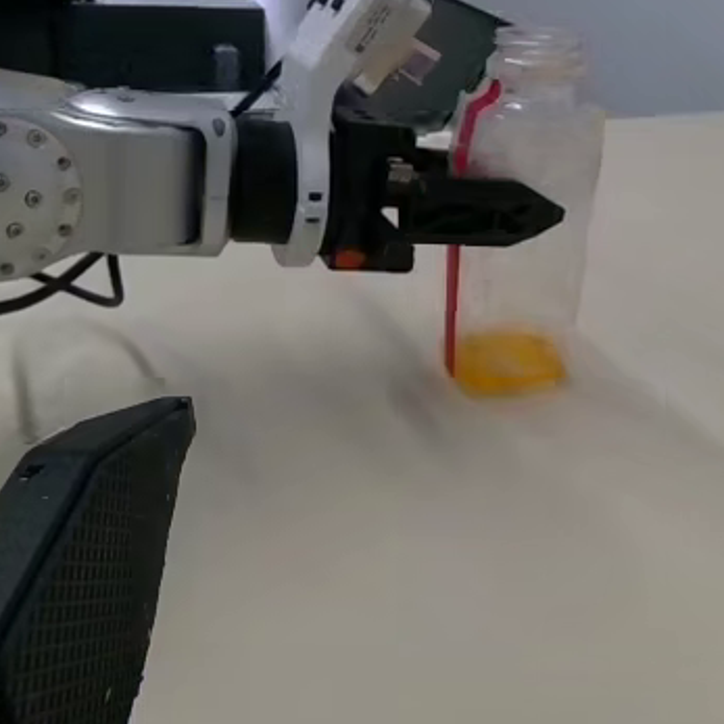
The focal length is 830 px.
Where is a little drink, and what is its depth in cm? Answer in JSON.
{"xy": [508, 359], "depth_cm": 40.5}
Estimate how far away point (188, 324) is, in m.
0.435
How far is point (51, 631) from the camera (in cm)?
6.4
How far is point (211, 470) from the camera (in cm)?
33.4
